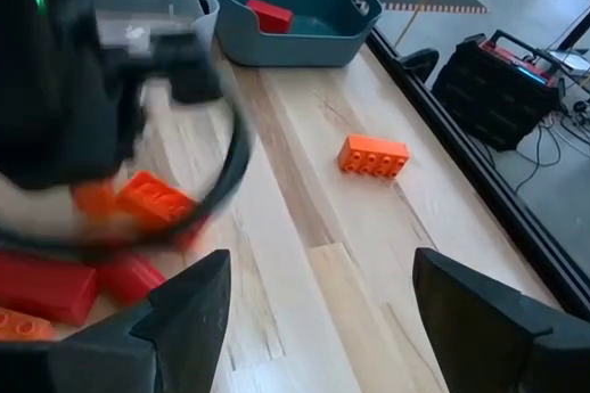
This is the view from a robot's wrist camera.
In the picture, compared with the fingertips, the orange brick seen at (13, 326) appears lower.
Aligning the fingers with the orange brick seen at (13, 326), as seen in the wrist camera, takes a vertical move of 8.7cm down.
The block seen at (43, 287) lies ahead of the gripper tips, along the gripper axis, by 9.4cm.
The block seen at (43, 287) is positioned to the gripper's left.
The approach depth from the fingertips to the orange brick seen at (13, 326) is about 7.9cm.
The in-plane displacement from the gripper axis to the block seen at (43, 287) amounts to 15.6cm left and 7.0cm down.
